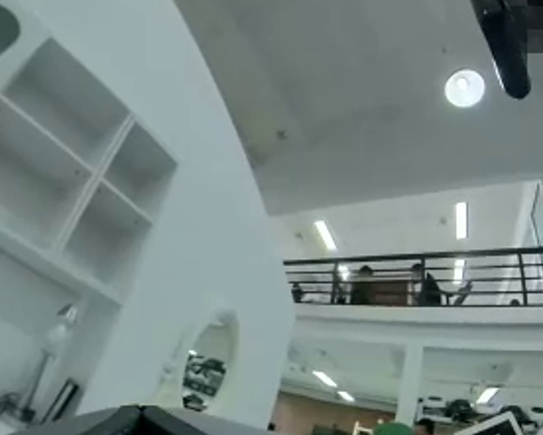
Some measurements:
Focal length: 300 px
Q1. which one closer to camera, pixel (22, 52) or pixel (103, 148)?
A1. pixel (22, 52)

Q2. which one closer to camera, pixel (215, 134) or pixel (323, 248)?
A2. pixel (215, 134)

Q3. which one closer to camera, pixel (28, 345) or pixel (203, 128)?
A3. pixel (28, 345)

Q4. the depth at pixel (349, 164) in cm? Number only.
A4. 604

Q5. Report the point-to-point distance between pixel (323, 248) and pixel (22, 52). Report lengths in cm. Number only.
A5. 704

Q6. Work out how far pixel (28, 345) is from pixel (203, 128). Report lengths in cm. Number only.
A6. 153

